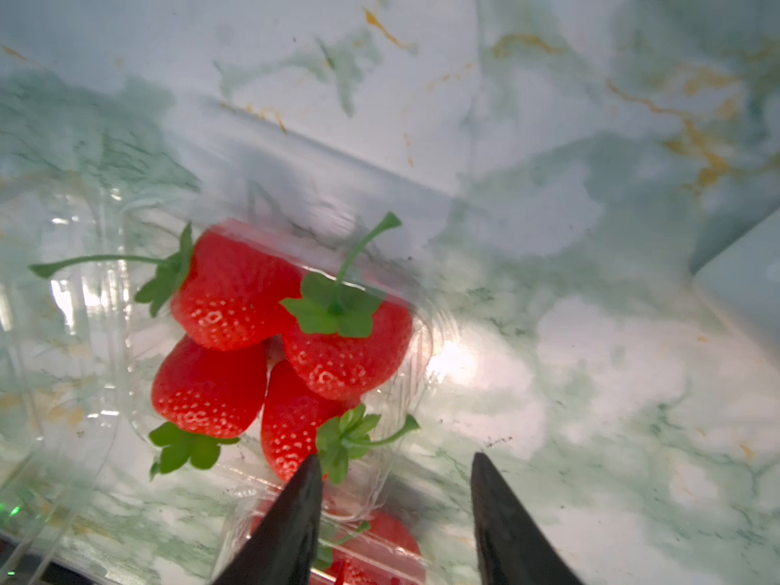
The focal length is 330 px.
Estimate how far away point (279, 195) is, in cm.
11.2
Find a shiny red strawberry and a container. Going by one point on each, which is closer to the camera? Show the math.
Shiny red strawberry: pixel (208, 391), depth ≈ 11.1 cm
Container: pixel (390, 563), depth ≈ 14.2 cm
Compare the depths: 11.1 < 14.2
Closer to the camera: shiny red strawberry
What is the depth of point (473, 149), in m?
0.098
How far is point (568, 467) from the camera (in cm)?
13.8
